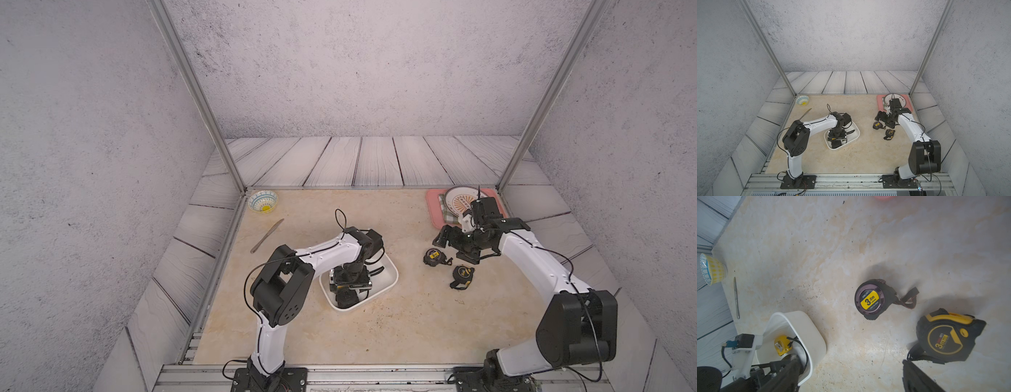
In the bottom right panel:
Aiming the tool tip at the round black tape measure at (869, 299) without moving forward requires 2.7 cm to the right and 1.0 cm up.
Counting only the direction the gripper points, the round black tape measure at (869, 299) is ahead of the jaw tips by 9.6 cm.
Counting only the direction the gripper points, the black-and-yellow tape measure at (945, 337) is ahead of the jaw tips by 4.7 cm.
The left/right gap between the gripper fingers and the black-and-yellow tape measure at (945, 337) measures 12.1 cm to the right.
